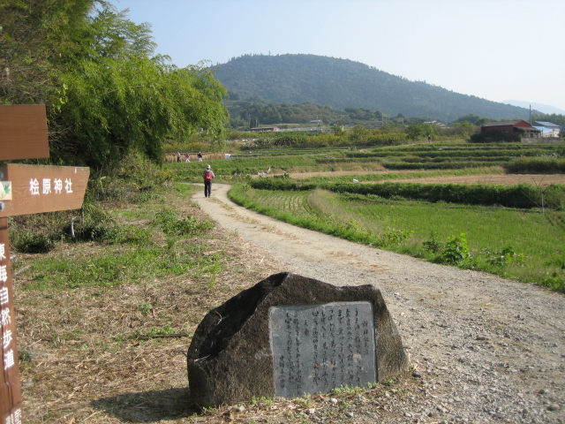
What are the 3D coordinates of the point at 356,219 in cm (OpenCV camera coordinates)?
(244, 25, 1655)

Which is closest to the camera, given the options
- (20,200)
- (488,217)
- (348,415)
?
(20,200)

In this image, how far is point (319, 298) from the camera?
13.2 ft

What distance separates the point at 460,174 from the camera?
34.9 m

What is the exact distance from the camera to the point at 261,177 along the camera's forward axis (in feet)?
105

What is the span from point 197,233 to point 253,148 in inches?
2106

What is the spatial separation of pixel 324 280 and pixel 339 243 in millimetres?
3682

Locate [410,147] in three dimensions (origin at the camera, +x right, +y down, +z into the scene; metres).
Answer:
(13.41, -6.78, 52.28)

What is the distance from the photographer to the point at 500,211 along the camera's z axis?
72.2ft

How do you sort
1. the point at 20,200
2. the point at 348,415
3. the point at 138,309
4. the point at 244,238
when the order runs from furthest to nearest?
1. the point at 244,238
2. the point at 138,309
3. the point at 348,415
4. the point at 20,200

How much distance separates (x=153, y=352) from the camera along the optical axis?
4.84m

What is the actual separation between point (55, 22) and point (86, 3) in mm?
1827

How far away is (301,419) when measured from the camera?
3.59 m

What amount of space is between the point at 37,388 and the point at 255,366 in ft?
6.11

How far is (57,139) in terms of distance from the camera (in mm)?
9422

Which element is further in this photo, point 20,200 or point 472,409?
point 472,409

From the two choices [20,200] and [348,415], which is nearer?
[20,200]

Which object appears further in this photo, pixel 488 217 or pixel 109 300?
pixel 488 217

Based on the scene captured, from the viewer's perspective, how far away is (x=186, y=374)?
4.38m

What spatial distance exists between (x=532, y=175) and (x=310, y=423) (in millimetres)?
34188

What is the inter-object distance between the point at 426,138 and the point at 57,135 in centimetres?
5860

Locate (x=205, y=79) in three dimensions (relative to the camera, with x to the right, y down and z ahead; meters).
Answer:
(-2.46, -4.22, 15.91)

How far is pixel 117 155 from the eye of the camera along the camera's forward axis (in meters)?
11.6
